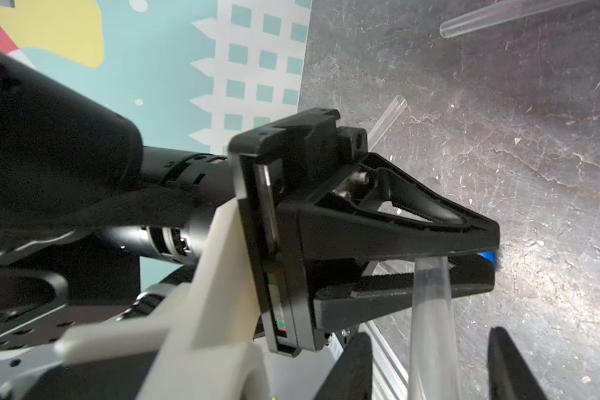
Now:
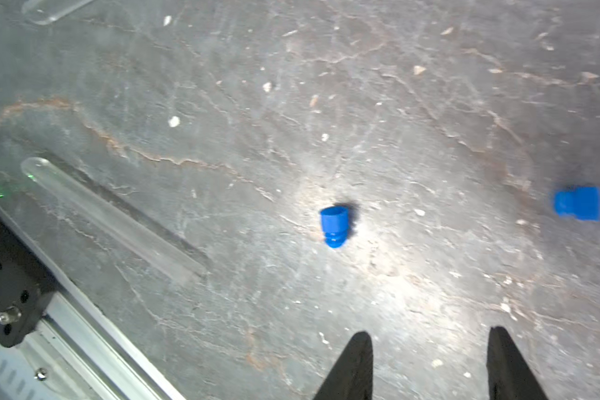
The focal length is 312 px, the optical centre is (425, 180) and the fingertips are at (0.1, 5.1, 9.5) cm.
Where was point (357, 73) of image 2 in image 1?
[481, 155]
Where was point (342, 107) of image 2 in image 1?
[477, 179]
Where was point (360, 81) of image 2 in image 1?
[484, 159]
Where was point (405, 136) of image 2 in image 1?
[518, 188]
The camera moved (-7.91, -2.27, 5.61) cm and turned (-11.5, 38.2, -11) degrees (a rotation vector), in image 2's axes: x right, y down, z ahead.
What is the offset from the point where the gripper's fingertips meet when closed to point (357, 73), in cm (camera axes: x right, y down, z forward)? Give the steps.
Same point in image 1: (481, 155)
Lens distortion: small
Without the rotation = (481, 155) rotated by (11.5, -38.2, 11) degrees = (269, 72)
Parallax in x = 269 − 357 = -88 px
Pixels from centre = 269 − 425 = -156 px
Depth = (focal length × move right − pixels from centre × move ahead) / parallax = (312 × (-7.91) − (-156) × 5.61) / (-88) = (-2467.92 − (-875.16)) / (-88) = -1592.76 / (-88) = 18.1 cm
Right of the camera ≈ -4.0 cm
Down from the camera ≈ -5.8 cm
Offset = (right, down, depth) − fingertips = (-4.0, -5.8, 18.1) − (0.1, 5.1, 9.5) = (-4.1, -10.9, 8.6) cm
Between the fingers? no
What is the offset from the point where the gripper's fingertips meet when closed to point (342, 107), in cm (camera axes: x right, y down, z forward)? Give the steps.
Same point in image 1: (477, 179)
Lens distortion: small
Without the rotation = (477, 179) rotated by (11.5, -38.2, 11) degrees = (259, 98)
Parallax in x = 259 − 342 = -83 px
Pixels from centre = 259 − 425 = -166 px
Depth = (focal length × move right − pixels from centre × move ahead) / parallax = (312 × (-7.91) − (-166) × 5.61) / (-83) = (-2467.92 − (-931.26)) / (-83) = -1536.66 / (-83) = 18.5 cm
Right of the camera ≈ -4.9 cm
Down from the camera ≈ -4.0 cm
Offset = (right, down, depth) − fingertips = (-4.9, -4.0, 18.5) − (0.1, 5.1, 9.5) = (-5.0, -9.1, 9.0) cm
Between the fingers? no
